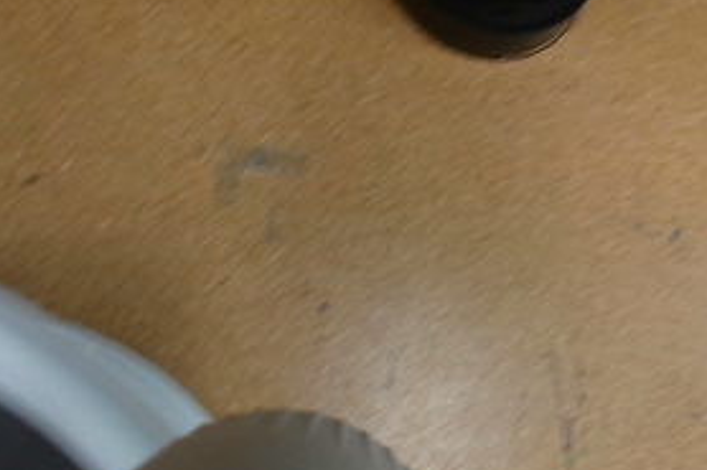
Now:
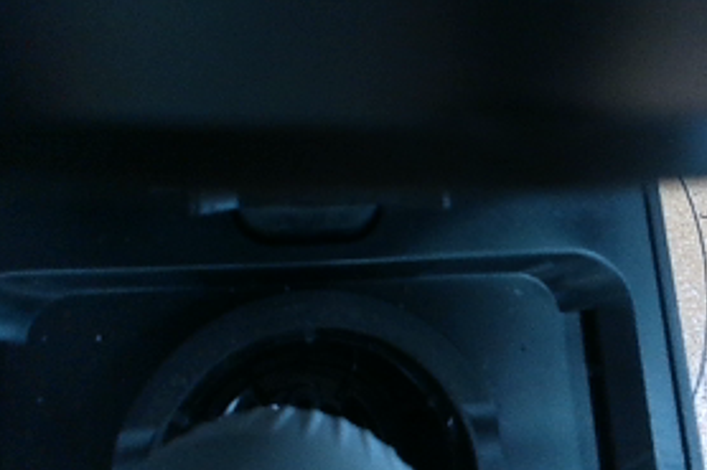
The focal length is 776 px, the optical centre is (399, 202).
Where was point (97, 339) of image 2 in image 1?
out of view
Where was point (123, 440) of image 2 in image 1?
out of view
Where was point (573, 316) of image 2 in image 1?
out of view
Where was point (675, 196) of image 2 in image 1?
out of view
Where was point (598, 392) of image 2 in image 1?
out of view
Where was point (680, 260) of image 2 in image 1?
out of view
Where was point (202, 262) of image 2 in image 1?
out of view
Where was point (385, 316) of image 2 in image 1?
out of view
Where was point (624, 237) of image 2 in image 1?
out of view
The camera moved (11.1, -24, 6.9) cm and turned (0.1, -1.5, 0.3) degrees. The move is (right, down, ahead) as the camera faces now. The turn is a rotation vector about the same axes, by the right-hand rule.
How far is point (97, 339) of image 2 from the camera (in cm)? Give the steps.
In image 1: out of view, so can't triangulate
Estimated depth ≈ 12.0 cm
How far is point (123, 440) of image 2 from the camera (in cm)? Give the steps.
In image 1: out of view, so can't triangulate
Estimated depth ≈ 11.0 cm
